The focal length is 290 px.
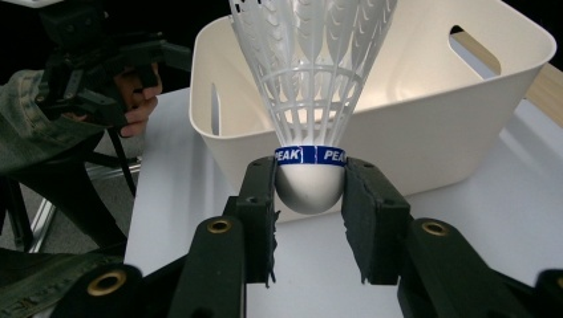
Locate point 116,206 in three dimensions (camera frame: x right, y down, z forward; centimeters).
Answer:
(-73.1, 21.0, 127.5)

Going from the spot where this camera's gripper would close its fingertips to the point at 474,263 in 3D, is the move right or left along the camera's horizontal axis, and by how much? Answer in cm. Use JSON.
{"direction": "right", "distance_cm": 2.9}

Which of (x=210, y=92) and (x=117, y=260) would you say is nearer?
(x=210, y=92)

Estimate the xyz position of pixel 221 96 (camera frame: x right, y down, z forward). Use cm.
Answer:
(-6.5, -6.8, 31.2)

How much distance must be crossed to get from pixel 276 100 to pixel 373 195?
0.123 ft

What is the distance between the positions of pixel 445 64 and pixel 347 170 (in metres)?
0.302

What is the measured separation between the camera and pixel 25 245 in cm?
117.6

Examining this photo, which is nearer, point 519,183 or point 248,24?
point 248,24

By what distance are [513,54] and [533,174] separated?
13.8 cm

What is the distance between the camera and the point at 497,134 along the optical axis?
0.236 meters

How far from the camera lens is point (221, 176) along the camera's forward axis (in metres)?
0.363

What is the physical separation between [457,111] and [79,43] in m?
0.337

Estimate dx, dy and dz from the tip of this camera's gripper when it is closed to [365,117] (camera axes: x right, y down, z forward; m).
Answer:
(0.046, -0.034, 0.075)

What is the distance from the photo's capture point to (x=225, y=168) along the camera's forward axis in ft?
0.734

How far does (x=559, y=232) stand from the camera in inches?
10.07

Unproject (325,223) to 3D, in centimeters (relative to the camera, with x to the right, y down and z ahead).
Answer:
(4.7, 6.7, 29.9)

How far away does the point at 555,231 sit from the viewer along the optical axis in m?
0.257

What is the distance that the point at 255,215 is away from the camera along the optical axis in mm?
69

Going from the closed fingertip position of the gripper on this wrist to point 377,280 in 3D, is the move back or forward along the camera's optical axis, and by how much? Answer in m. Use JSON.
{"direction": "back", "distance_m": 0.036}

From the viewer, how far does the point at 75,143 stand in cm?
35.0

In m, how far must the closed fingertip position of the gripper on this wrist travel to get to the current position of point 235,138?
0.087

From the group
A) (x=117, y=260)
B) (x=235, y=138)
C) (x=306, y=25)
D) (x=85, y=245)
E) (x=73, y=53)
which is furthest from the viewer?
(x=85, y=245)

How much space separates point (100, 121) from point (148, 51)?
0.104 meters

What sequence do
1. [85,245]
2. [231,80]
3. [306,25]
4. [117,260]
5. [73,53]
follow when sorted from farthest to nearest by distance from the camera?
[85,245], [117,260], [231,80], [73,53], [306,25]

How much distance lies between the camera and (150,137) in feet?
1.422

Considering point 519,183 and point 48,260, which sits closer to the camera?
point 519,183

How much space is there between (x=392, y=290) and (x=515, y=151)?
21.3 cm
